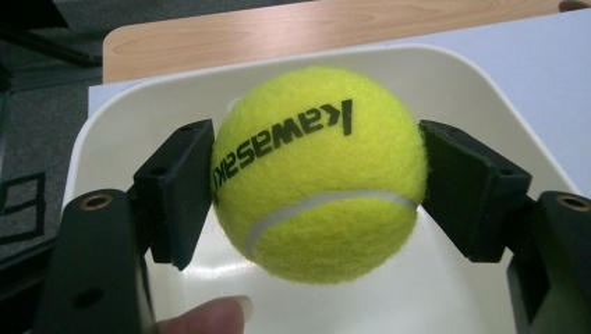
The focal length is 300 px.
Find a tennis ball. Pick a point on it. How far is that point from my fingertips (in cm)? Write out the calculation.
Where the fingertips would meet: at (308, 153), depth ≈ 10.8 cm
Tennis ball: at (317, 173), depth ≈ 7.8 cm
Ahead = object depth - fingertip depth = 7.8 - 10.8 = -3.0 cm
Right of the fingertips ≈ 0.1 cm
Down from the fingertips ≈ 0.6 cm
Distance = √(ahead² + right² + down²) = √((-3.0)² + 0.1² + 0.6²) = 3.1 cm
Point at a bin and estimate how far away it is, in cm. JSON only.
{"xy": [481, 89], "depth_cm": 15.7}
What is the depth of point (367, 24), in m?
0.34
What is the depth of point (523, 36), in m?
0.32
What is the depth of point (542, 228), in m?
0.07
